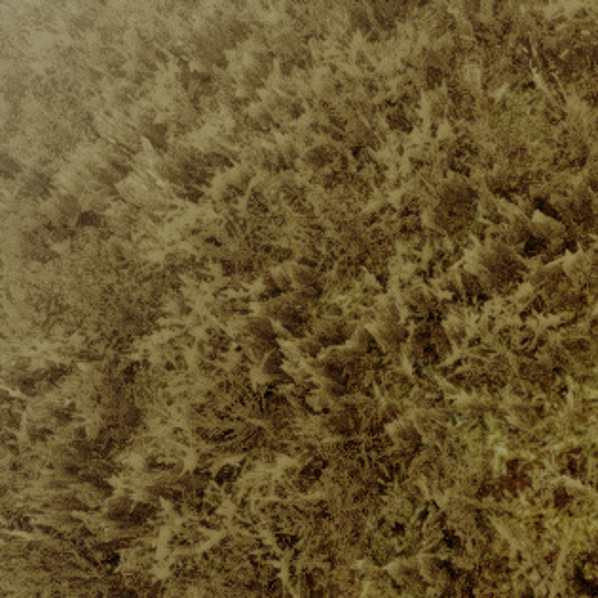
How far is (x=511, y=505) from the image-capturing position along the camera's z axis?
2630 mm

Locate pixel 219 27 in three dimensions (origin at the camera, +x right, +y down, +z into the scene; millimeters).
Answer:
(-565, -2047, 4673)

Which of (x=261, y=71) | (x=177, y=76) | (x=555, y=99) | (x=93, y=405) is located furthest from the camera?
(x=177, y=76)

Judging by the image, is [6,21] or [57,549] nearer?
[57,549]

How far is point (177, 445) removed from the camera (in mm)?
2958

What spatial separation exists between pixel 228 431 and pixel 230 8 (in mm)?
3061

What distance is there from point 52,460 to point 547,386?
2.77 meters

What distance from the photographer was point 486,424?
2.81 m

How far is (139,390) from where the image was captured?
4.06 metres

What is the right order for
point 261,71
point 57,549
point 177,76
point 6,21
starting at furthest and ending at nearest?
point 6,21, point 177,76, point 261,71, point 57,549

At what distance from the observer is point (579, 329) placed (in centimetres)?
259

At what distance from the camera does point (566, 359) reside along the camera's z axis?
8.86 feet

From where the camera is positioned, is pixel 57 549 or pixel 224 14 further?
pixel 224 14

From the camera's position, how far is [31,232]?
4.51 m

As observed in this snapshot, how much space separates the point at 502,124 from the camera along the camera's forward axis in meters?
3.00

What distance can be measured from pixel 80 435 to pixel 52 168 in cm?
215

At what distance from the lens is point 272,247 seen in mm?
3893

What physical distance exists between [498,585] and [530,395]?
0.83 metres

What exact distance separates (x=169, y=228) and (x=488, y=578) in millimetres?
2340

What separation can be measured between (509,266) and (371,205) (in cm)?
79

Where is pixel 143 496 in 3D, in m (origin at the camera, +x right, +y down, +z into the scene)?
(-0.80, 1.06, 3.50)

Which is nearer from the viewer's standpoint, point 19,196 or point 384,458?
point 384,458

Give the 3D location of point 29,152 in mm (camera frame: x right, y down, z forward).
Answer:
(-2038, -1147, 5111)
